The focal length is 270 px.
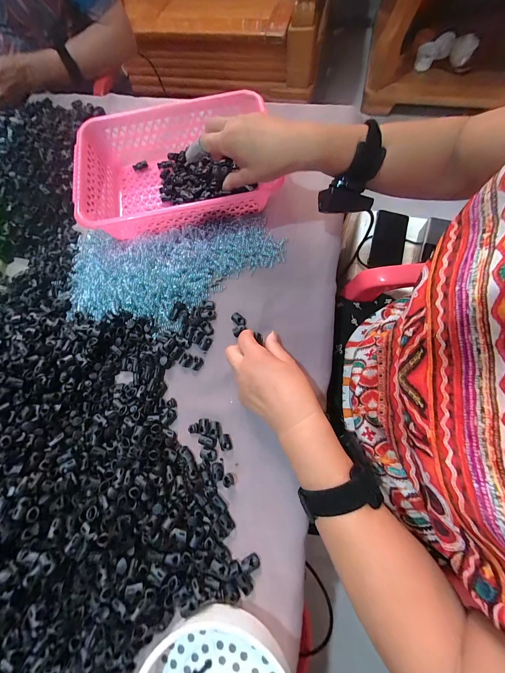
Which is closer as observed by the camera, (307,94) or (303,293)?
(303,293)

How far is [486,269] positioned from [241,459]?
1.032 feet

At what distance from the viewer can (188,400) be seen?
0.368 metres

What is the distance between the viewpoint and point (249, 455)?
13.56 inches

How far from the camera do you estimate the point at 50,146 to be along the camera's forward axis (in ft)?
1.487

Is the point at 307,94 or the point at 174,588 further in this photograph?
the point at 307,94

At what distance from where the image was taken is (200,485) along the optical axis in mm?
334

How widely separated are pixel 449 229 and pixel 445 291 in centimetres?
6.3

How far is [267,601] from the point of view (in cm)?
31.2

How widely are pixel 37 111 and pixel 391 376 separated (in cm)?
84.5

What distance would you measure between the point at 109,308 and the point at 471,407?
1.392ft

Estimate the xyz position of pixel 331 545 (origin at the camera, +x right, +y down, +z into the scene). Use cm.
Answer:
(7.3, 19.6, 27.1)

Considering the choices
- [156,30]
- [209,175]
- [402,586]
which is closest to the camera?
[402,586]

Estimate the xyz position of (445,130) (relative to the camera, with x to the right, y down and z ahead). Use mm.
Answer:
(217, -236, 298)

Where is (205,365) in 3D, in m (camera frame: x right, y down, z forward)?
(-0.070, 0.040, 0.382)

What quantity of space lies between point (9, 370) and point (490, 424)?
0.496m

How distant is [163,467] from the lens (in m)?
0.326

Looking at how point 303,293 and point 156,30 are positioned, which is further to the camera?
point 156,30

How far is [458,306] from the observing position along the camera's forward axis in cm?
22.7

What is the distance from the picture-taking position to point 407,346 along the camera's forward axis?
26.1 centimetres

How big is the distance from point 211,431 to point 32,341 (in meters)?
0.287

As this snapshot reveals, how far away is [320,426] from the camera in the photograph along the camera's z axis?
27.2cm

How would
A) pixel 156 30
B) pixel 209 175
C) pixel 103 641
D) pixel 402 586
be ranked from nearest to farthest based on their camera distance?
pixel 402 586 < pixel 103 641 < pixel 209 175 < pixel 156 30
